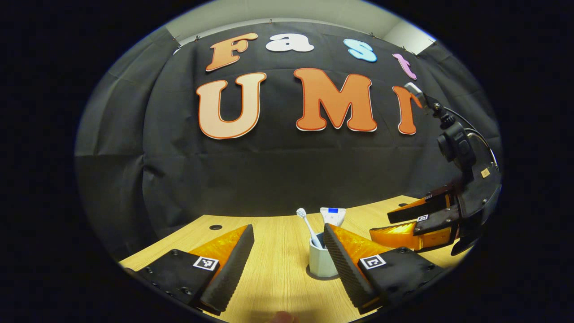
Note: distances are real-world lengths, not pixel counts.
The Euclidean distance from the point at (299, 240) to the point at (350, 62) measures 0.941 m.
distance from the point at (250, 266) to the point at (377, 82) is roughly 1.011 m
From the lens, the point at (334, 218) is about 0.260 m away.
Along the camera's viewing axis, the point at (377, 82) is 0.527 m out.
